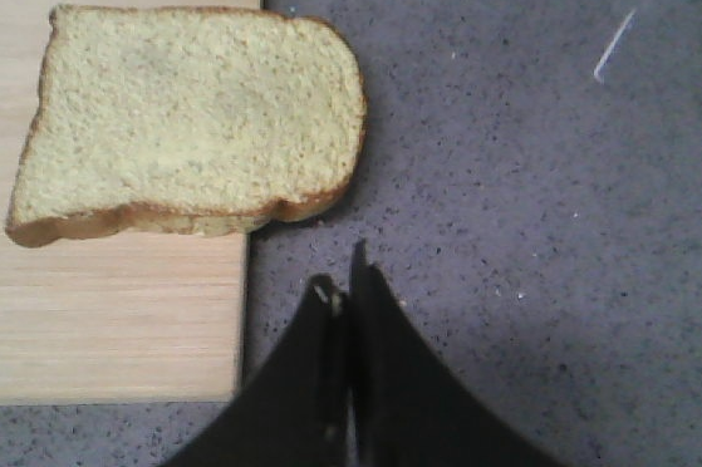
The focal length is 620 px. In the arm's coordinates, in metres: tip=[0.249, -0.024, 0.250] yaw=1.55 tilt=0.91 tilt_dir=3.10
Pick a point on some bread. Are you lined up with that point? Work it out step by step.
Bread: pixel (211, 122)
Going straight down, the gripper lands at: (340, 432)
Offset right in the picture: about -0.056 m
Offset up in the picture: about 0.121 m
Picture right, in the arm's axes = (cos(yaw), sin(yaw)) = (cos(1.55), sin(1.55)) = (0.021, 1.000)
Picture up, in the arm's axes = (-sin(yaw), cos(yaw)) = (-1.000, 0.021)
Move = offset right * picture right + offset up * picture up = -0.056 * (0.021, 1.000) + 0.121 * (-1.000, 0.021) = (-0.122, -0.053) m
Target = tip + move = (0.249, -0.024) + (-0.122, -0.053) = (0.127, -0.077) m
Distance to move = sqrt((-0.122)^2 + (-0.053)^2) = 0.133 m
Lined up (within 0.02 m)? 0.133 >= 0.02, so no
